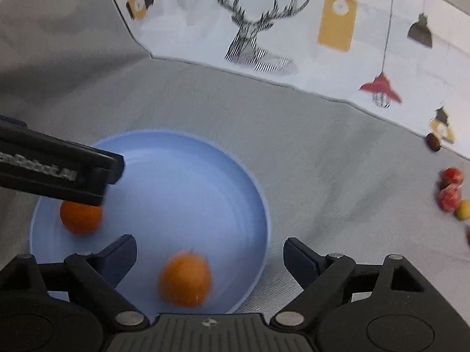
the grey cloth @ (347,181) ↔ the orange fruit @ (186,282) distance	210 mm
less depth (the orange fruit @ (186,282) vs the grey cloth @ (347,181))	the orange fruit
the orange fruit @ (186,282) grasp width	36 mm
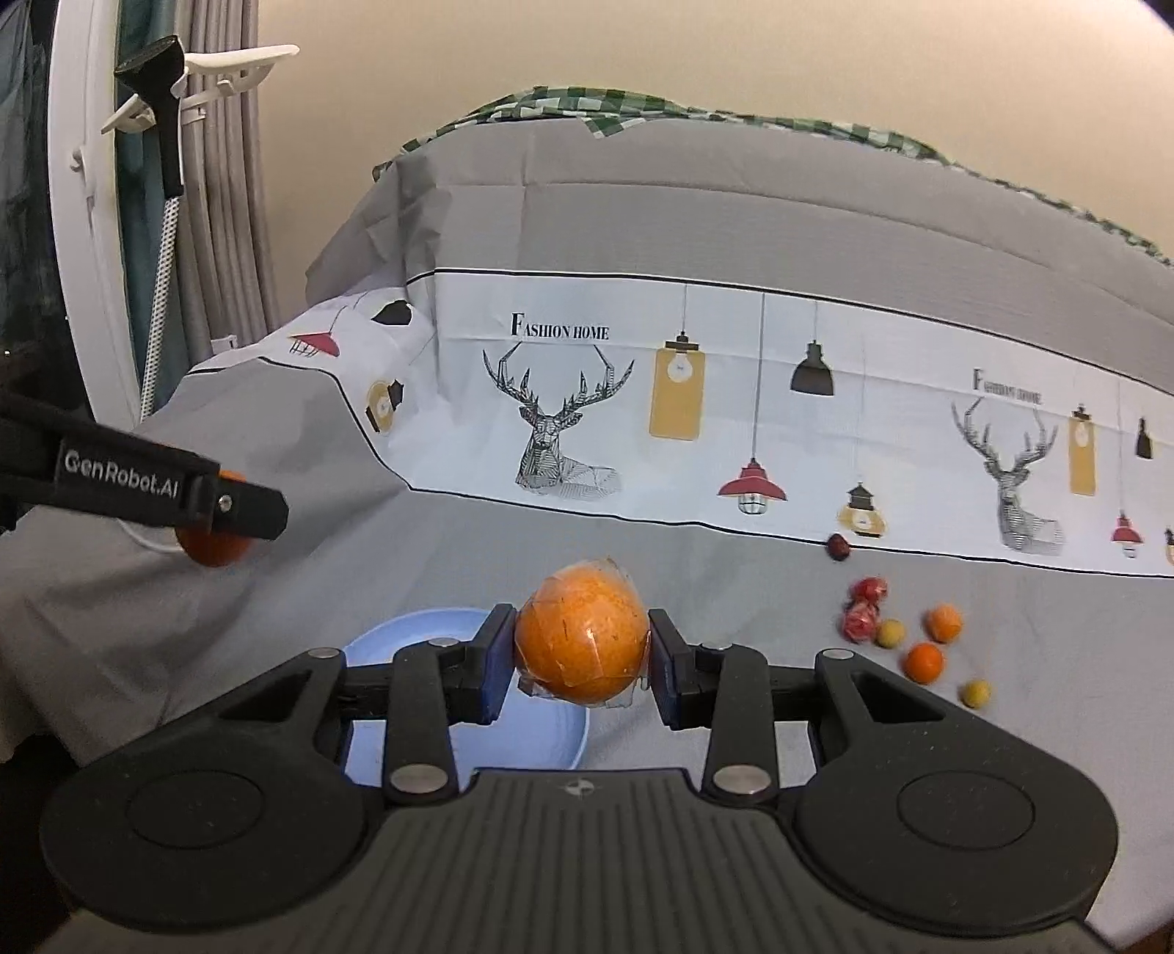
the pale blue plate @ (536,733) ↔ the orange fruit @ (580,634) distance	285 mm
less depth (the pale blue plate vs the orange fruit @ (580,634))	the orange fruit
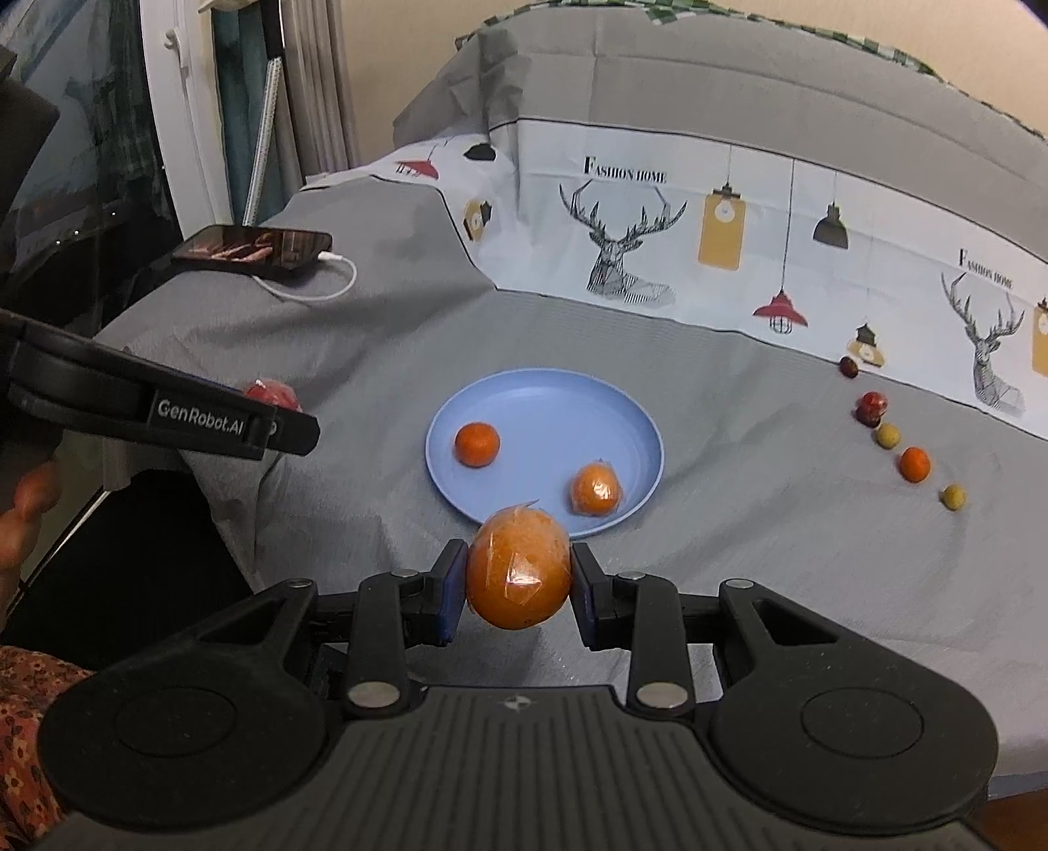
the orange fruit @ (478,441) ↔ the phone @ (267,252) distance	267 mm
